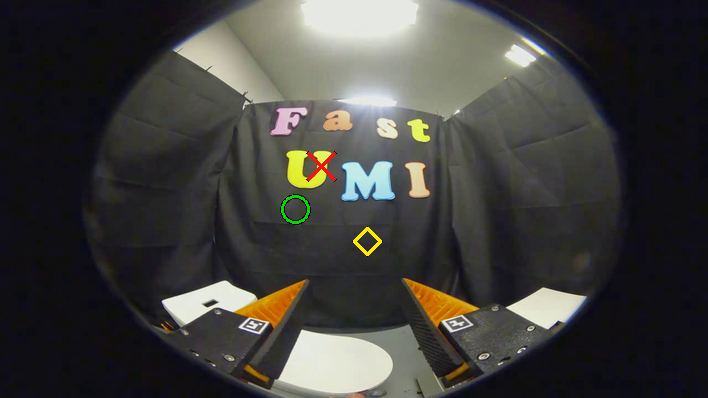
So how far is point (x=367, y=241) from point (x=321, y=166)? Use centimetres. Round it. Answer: 69
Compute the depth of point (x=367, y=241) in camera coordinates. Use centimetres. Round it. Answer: 119
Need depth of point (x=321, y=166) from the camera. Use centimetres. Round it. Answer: 127
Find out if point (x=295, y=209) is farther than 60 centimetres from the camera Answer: yes
